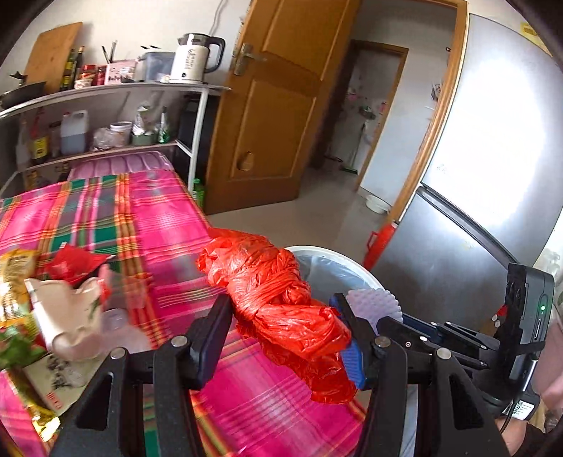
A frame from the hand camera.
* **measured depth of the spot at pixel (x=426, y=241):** 23in
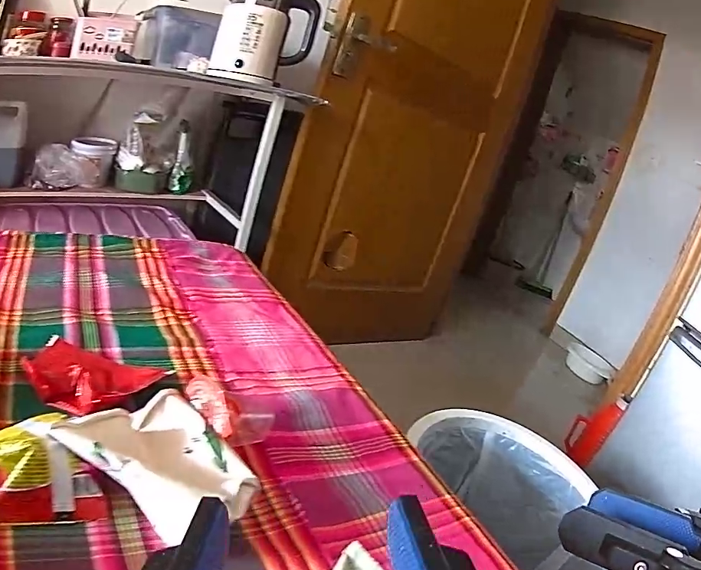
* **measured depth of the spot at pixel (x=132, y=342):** 12in
